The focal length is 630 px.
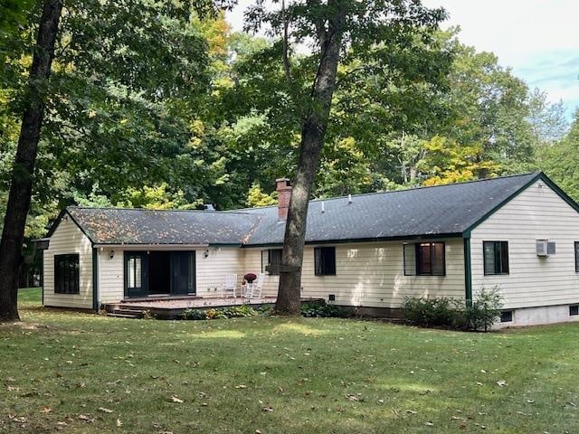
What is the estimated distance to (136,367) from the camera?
815cm

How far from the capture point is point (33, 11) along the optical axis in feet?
40.2

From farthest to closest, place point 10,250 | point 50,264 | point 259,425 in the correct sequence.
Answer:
1. point 50,264
2. point 10,250
3. point 259,425

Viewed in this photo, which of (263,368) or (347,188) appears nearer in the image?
(263,368)

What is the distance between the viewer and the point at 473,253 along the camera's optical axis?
16969mm

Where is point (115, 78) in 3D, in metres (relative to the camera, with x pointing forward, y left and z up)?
(15.34, 4.26, 3.40)

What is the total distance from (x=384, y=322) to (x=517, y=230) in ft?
15.5

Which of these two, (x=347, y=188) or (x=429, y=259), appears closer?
(x=429, y=259)

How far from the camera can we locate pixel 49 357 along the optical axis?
8.67m

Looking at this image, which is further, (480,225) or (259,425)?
(480,225)

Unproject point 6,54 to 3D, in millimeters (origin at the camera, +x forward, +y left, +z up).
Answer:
(8070, 3638, 2090)

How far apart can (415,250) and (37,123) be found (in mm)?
10780

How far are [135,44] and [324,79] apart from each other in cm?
452

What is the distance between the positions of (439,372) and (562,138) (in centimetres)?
4298

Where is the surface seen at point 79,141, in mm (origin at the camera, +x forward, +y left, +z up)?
(13805, 4630, 1663)

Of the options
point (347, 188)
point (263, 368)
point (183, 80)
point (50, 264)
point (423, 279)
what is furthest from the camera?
point (347, 188)

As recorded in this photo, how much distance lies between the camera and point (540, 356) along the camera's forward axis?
10844 millimetres

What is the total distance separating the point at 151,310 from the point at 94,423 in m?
13.1

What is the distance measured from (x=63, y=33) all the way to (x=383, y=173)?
28858 mm

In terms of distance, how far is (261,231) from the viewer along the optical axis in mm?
24578

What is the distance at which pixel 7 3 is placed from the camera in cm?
433

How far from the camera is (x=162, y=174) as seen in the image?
520 inches

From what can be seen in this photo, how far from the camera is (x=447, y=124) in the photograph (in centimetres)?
1673
